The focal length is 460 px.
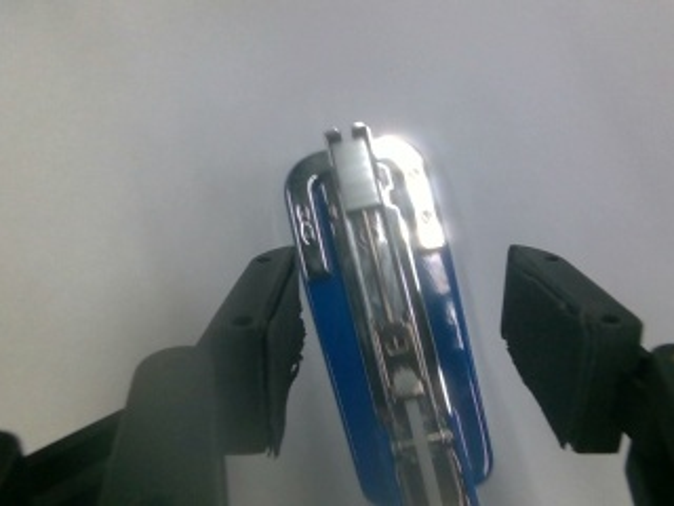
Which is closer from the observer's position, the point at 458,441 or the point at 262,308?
the point at 262,308

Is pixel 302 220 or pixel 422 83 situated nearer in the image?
pixel 302 220

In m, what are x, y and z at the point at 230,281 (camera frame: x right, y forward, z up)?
(-0.042, 0.186, -0.011)

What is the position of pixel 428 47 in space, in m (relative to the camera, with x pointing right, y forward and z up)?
(0.040, 0.196, 0.089)

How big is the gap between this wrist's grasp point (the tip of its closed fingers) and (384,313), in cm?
3.9

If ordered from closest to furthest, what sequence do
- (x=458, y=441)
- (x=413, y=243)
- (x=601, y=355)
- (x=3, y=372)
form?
(x=601, y=355) < (x=458, y=441) < (x=413, y=243) < (x=3, y=372)

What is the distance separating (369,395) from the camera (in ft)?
0.519

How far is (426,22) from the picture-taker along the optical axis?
198 mm

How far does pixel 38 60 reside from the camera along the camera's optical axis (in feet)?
0.693

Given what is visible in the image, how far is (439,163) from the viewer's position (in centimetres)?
18.6

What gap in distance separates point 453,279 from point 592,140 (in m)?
0.085

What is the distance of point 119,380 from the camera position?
18.3 cm

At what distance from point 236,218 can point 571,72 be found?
15.3 centimetres

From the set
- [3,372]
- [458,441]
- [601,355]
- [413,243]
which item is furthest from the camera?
[3,372]

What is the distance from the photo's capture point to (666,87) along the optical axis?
18.2 centimetres

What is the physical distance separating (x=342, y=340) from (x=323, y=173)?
6.2 cm

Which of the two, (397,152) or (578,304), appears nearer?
(578,304)

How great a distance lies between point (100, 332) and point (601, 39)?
241 millimetres

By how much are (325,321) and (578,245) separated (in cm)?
10.4

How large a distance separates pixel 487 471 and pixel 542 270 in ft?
0.335

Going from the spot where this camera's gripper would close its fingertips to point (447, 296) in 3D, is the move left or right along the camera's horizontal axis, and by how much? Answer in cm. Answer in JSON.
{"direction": "right", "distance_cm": 2.5}

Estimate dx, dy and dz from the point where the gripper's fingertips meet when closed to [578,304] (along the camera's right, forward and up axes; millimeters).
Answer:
(25, -39, -2)

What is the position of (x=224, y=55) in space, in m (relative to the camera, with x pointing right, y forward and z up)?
(-0.049, 0.204, 0.087)

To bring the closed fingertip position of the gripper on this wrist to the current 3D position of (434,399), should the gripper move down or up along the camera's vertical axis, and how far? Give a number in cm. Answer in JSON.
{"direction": "down", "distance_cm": 4.0}

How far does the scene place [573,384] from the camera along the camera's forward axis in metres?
0.072

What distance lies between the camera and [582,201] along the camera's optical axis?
17.8cm

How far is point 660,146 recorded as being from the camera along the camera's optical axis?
0.179m
